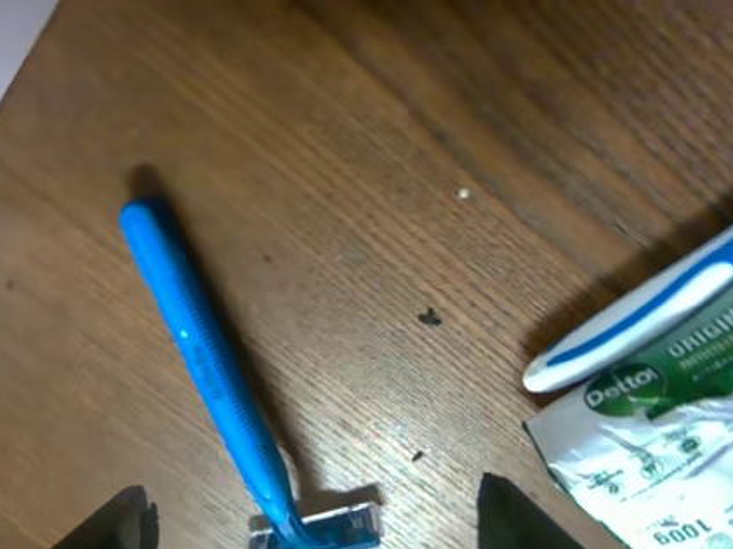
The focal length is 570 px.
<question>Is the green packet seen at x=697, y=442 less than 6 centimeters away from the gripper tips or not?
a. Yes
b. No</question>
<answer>b. No</answer>
